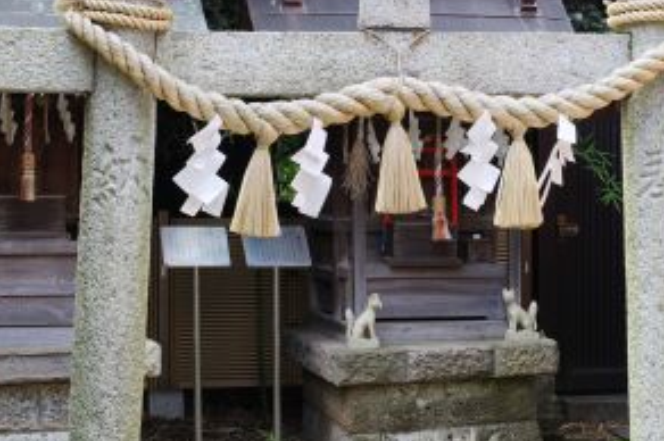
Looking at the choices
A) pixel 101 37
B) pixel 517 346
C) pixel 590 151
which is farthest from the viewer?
pixel 590 151

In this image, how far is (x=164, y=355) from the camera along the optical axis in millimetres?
12850

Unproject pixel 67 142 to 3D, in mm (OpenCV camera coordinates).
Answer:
(-1792, -531, 11252)

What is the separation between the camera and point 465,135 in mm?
6704

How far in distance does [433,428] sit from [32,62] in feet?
20.1

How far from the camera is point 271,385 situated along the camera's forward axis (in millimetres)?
13338

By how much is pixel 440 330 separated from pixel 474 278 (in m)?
0.48

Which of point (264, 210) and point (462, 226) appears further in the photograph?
point (462, 226)

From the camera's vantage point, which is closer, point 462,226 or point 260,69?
point 260,69

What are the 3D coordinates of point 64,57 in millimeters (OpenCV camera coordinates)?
(-912, -555, 5683)

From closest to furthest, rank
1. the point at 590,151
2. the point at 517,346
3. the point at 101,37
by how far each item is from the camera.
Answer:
the point at 101,37 → the point at 517,346 → the point at 590,151

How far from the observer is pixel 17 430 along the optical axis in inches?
421

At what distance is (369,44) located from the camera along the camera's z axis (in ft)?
19.5

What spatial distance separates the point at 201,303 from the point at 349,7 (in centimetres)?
300

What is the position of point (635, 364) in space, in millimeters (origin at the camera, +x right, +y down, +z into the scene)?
(1121, 533, 6018)

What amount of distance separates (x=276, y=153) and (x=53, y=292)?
3208 millimetres

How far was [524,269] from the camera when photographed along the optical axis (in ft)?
43.7

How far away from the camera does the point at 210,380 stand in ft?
42.8

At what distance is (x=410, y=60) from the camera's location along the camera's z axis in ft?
19.4

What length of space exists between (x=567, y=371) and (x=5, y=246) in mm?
5112

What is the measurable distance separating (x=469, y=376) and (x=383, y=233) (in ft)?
4.05

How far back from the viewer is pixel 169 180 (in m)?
13.5
